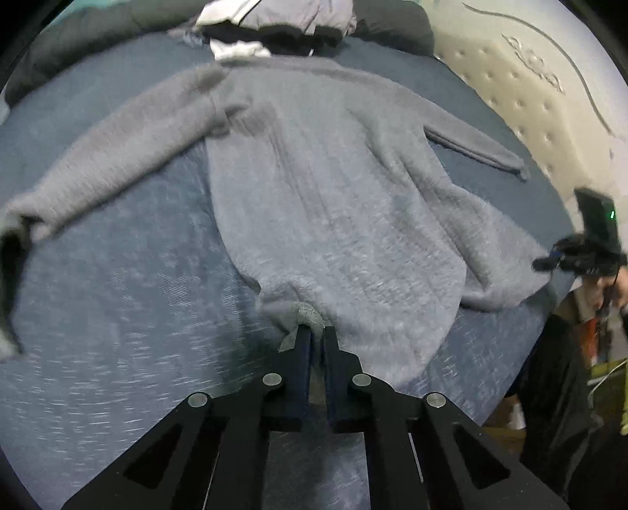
Give me the direct distance from the grey knitted sweater at (x=322, y=188) to point (x=286, y=295). 127mm
Tell me the distance from the camera to the grey knitted sweater at (x=322, y=188). 239mm
For this image, determine the depth of point (x=273, y=349). 178mm
Say which is nearer to the lens: point (x=165, y=391) or point (x=215, y=234). Point (x=165, y=391)
